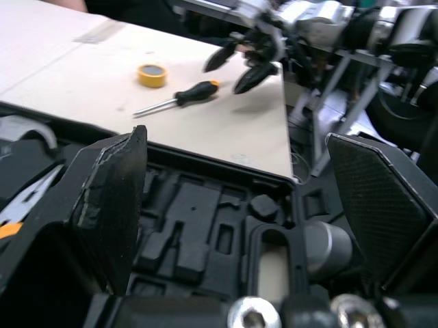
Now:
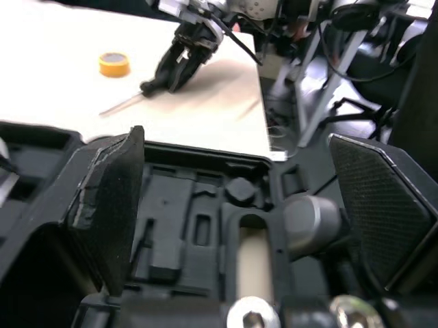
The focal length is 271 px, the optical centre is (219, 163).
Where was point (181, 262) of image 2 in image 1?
[205, 265]
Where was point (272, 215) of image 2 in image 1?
[293, 233]
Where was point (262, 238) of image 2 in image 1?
[281, 255]
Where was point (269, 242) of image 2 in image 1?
[289, 258]
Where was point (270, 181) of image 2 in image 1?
[292, 201]
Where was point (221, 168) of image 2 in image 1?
[245, 183]
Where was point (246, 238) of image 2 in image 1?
[266, 252]
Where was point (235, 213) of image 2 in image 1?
[258, 227]
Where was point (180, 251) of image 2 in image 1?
[205, 254]
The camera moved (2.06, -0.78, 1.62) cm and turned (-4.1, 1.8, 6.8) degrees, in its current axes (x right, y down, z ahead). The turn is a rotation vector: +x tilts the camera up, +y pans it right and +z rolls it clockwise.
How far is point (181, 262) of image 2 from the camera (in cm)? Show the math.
Match in image 1: (205, 265)
Lens distortion: small
Corrected for the turn = (205, 265) rotated by (4.1, -1.8, -6.8) degrees = (208, 245)
Shift in x = 208 - 181 = 27 px
Pixels from centre = 208 - 219 = -11 px
Depth = (focal length × move right - pixels from centre × move ahead) / shift = (271 × 2.06 - (-11) × 1.62) / 27 = (558.26 - (-17.82)) / 27 = 576.08 / 27 = 21.3 cm
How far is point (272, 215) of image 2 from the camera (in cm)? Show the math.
Match in image 1: (293, 233)
Lens distortion: small
Corrected for the turn = (293, 233) rotated by (4.1, -1.8, -6.8) degrees = (289, 204)
Shift in x = 289 - 272 = 17 px
Pixels from centre = 289 - 219 = 70 px
Depth = (focal length × move right - pixels from centre × move ahead) / shift = (271 × 2.06 - 70 × 1.62) / 17 = (558.26 - 113.4) / 17 = 444.86 / 17 = 26.2 cm
